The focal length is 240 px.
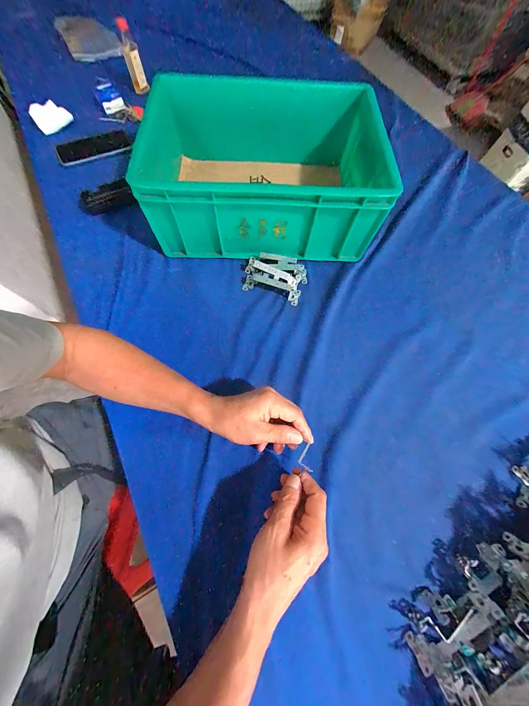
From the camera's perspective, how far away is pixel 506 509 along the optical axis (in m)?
0.327

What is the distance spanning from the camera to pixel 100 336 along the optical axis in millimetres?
329

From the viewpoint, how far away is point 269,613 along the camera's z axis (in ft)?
0.728

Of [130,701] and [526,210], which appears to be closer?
[130,701]

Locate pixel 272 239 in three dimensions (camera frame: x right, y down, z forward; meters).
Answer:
(0.015, -0.208, 0.438)

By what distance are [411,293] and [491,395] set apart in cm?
21.3

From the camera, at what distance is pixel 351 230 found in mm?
412

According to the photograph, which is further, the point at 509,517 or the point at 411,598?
the point at 509,517

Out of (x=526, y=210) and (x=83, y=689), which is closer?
(x=83, y=689)

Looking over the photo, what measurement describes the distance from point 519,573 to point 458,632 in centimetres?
9.6

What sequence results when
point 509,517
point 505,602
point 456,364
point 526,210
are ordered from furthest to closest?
point 526,210 → point 456,364 → point 509,517 → point 505,602

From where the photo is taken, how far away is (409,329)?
42.3cm

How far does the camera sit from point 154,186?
13.13 inches

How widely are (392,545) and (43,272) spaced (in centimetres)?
112.7

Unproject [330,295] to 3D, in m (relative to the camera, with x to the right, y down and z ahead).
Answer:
(0.126, -0.109, 0.454)

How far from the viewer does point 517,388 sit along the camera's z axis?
0.393m

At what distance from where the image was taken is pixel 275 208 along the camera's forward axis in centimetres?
37.3

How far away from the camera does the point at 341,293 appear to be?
0.454 metres

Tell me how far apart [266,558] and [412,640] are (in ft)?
0.695

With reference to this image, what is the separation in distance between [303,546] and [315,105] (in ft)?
2.389

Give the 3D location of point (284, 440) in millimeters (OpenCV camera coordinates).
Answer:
(25, 112, 305)

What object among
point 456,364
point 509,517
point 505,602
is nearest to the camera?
point 505,602

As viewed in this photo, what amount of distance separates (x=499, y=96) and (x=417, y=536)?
285.9cm
